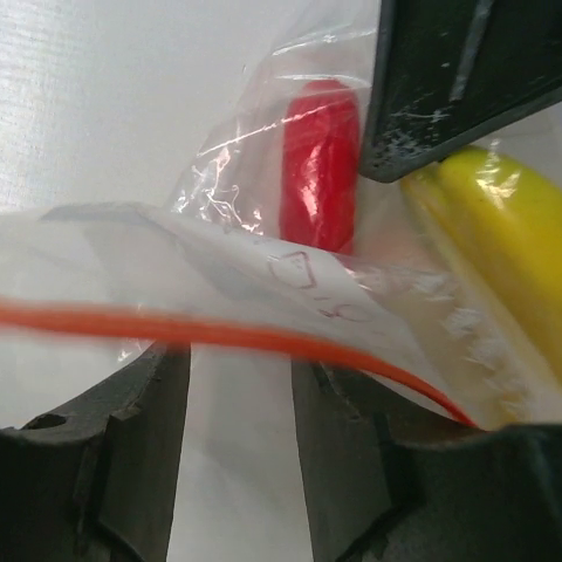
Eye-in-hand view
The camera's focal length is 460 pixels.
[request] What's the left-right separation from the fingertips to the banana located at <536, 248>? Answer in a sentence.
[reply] Taken left-right from the claw, the banana located at <536, 248> is located 8.7 centimeters to the right.
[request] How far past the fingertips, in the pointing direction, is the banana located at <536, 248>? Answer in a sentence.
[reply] Moving straight along its axis, the tool tip reaches the level of the banana located at <536, 248> after 0.9 centimeters.
